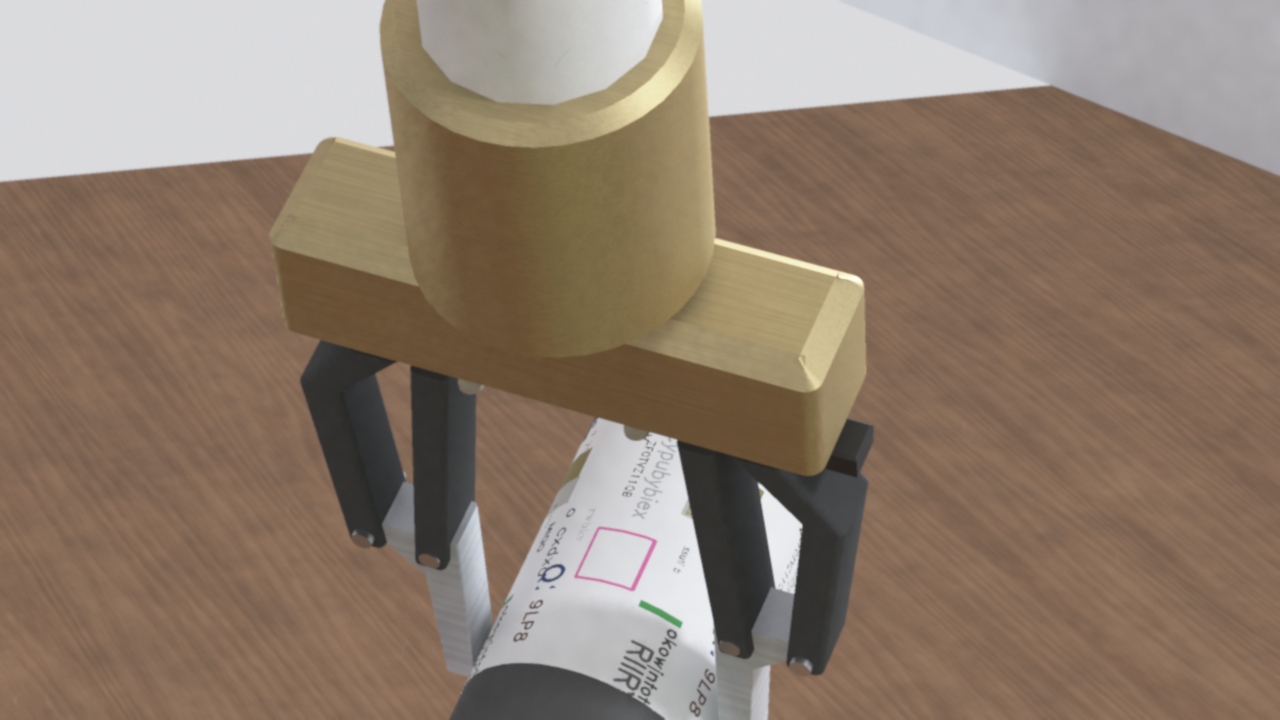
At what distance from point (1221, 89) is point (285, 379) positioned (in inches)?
44.64

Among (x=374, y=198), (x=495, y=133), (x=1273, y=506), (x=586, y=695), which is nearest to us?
(x=495, y=133)

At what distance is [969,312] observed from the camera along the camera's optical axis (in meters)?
4.528

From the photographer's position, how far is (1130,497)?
4.113 meters

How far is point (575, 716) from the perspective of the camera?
3.320 feet

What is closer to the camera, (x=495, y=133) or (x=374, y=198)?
(x=495, y=133)

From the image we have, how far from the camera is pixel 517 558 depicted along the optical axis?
3.960m

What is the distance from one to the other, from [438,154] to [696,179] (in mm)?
51

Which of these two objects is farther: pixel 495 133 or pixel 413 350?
pixel 413 350

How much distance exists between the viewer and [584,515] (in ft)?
3.433

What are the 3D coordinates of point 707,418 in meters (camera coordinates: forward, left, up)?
(0.929, -0.013, -0.011)

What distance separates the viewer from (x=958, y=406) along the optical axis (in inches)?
169.36

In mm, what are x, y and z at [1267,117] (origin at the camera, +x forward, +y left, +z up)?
(4923, -619, 239)

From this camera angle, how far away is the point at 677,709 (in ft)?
3.354

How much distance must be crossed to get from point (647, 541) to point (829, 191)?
3817 millimetres

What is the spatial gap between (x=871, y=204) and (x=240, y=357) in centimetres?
73.6

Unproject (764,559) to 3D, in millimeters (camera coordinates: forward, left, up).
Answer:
(995, -25, -40)

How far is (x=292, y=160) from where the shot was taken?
4.896 m

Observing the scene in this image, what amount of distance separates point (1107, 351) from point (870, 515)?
46.1 centimetres

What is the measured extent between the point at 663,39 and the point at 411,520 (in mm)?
178

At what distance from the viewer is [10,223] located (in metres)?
4.698

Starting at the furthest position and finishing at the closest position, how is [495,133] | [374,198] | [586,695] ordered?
1. [586,695]
2. [374,198]
3. [495,133]
